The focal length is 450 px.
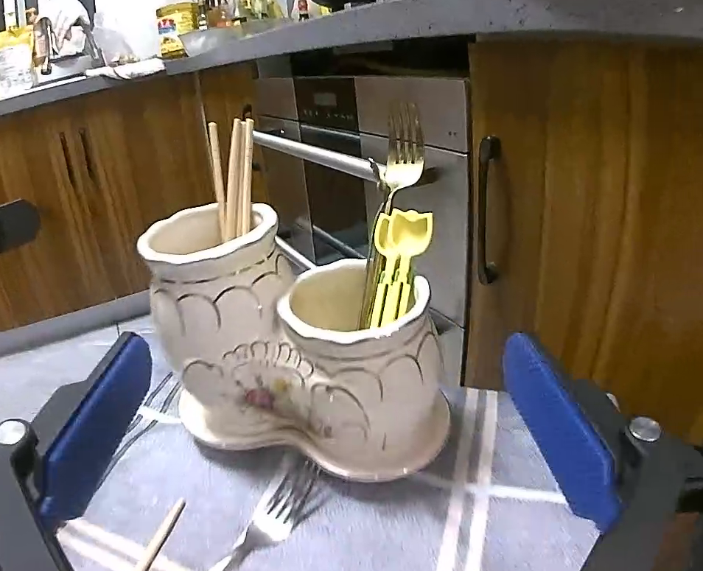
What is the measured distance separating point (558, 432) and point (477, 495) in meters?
0.188

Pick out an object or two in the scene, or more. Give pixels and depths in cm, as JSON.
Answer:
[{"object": "cloth", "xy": [476, 555], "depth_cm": 21.0}, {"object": "gold fork", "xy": [402, 158], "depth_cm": 27.4}, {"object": "silver fork", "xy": [247, 541], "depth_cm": 23.1}, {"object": "cream ceramic double-pot utensil holder", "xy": [299, 364], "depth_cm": 22.8}]

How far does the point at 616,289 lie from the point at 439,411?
0.187 m

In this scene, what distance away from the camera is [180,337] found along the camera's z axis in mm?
236

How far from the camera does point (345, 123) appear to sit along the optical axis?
0.603 meters

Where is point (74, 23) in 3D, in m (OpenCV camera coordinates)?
(-0.977, -0.886, 1.170)

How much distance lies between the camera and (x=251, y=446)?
0.899ft

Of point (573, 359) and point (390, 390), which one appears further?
point (573, 359)

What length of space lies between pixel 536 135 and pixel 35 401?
4.277 ft

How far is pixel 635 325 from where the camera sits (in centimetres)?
32.5

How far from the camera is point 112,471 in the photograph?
270 mm

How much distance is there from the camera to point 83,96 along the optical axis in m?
1.027

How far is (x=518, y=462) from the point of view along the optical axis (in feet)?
0.863

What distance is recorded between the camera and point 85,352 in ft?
3.988

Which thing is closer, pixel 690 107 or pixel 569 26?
pixel 690 107

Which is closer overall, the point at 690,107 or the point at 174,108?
the point at 690,107

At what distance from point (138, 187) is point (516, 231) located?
1158 mm

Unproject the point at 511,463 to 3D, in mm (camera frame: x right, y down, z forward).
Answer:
(102, 116, 263)
